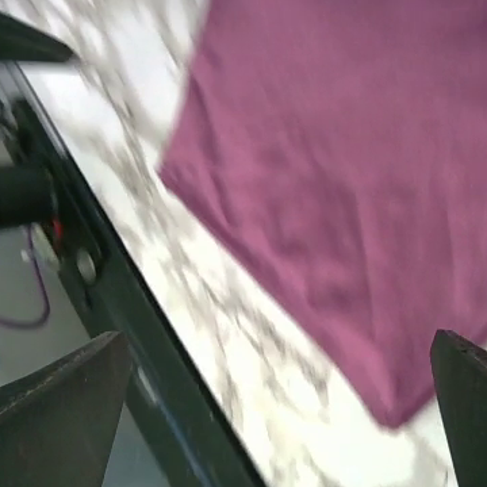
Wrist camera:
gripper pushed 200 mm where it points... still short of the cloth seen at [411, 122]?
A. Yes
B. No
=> B.
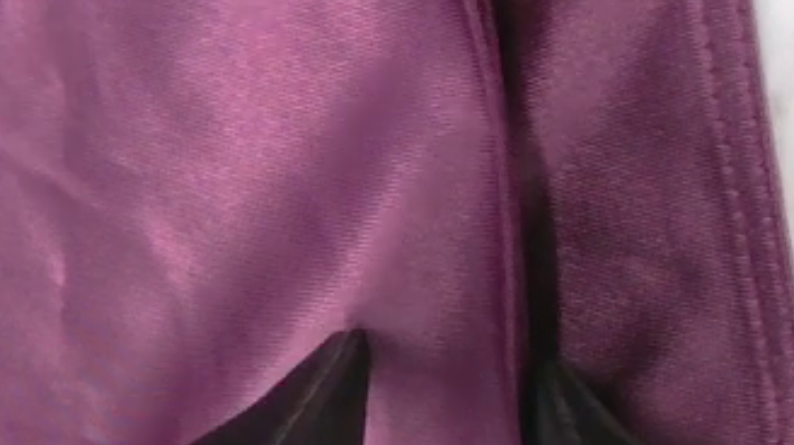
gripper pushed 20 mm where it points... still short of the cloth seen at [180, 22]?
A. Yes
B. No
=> A.
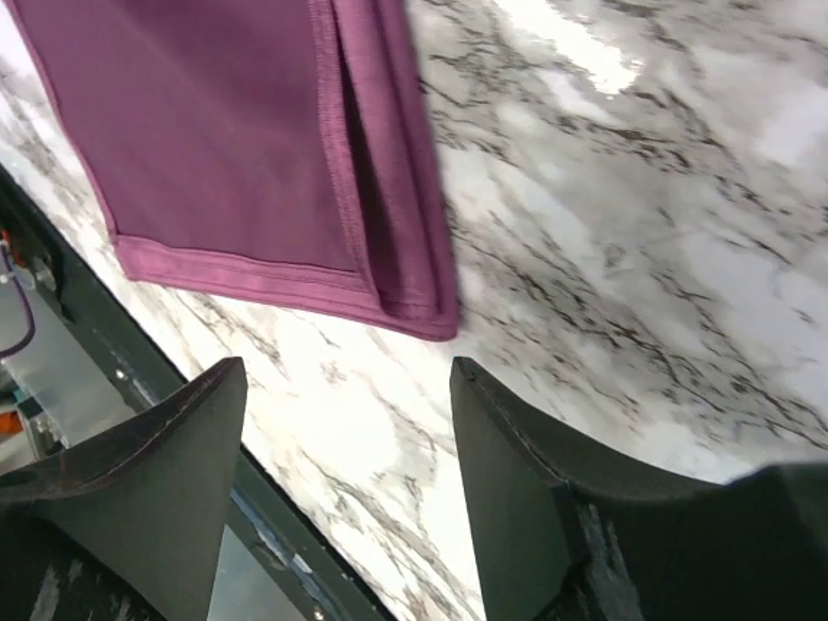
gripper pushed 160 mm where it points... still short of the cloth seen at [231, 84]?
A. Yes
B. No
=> B.
